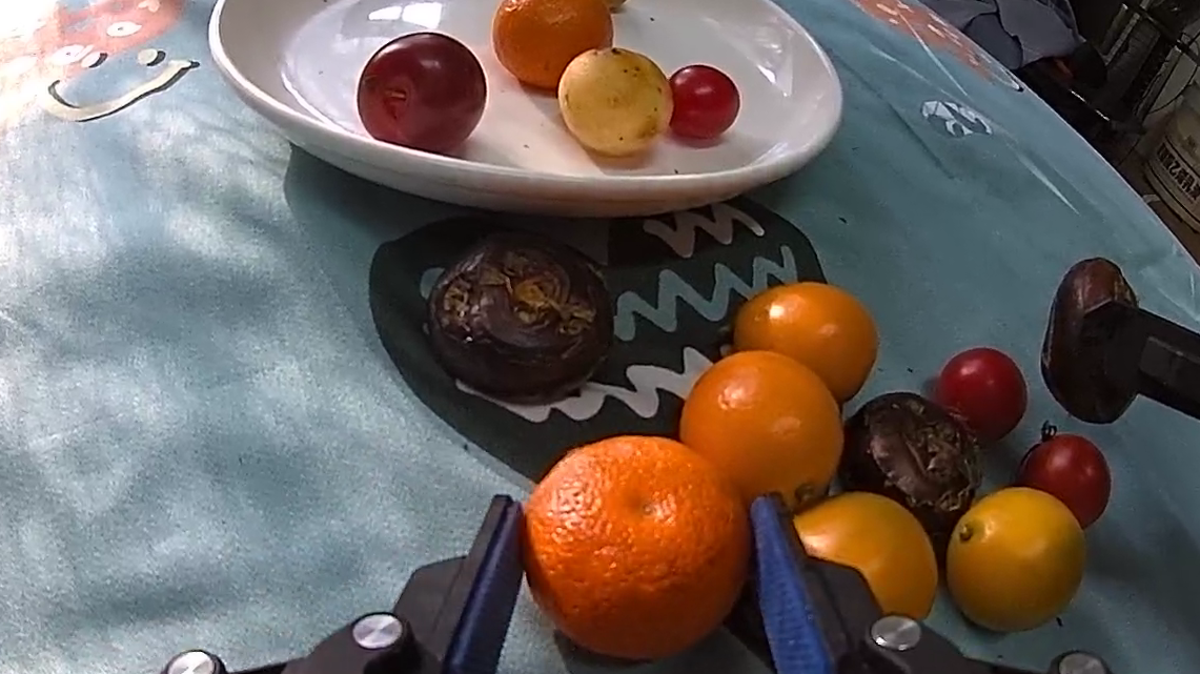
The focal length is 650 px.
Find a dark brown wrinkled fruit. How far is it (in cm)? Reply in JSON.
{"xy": [520, 317], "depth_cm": 14.7}
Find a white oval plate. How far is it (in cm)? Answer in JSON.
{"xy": [298, 26], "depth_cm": 22.2}
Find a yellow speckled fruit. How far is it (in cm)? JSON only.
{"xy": [1016, 549], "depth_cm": 13.1}
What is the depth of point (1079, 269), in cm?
14.0
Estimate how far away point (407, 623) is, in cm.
7.6
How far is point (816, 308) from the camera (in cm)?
16.4
